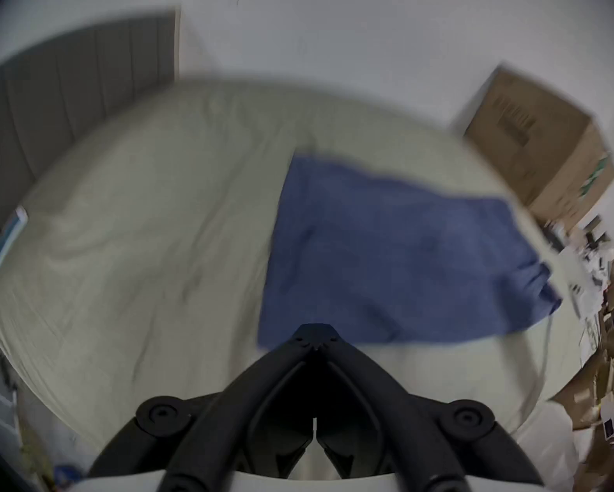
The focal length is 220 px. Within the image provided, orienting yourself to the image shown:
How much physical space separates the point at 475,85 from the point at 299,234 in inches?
47.32

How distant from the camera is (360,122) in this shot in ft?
1.844

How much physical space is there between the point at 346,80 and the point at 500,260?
0.922 metres

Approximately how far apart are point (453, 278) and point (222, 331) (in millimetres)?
311

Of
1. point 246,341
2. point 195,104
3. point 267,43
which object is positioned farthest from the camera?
point 267,43

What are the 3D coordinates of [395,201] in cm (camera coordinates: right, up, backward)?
(15.4, 7.7, -36.3)

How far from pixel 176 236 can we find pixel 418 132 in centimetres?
77.3

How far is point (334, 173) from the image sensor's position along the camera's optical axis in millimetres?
375

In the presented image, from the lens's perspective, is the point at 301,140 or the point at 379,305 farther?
the point at 301,140

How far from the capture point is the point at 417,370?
0.672ft

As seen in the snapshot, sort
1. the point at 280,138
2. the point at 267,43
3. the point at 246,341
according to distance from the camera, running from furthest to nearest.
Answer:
1. the point at 267,43
2. the point at 280,138
3. the point at 246,341

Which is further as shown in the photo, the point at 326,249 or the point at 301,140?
the point at 301,140

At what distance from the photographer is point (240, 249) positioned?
257mm

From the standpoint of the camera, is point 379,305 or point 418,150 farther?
point 418,150

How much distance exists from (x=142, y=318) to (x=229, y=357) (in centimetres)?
10.2

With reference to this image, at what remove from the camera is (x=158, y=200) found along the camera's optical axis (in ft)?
0.905

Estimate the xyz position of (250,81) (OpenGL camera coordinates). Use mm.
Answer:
(-224, 615, -668)

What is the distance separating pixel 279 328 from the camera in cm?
21.1

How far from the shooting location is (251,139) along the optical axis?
40.1 centimetres

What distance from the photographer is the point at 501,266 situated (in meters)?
0.320

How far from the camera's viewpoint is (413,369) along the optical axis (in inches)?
8.06

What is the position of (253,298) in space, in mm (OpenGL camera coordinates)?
(-56, -56, -225)

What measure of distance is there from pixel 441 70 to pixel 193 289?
120.7cm
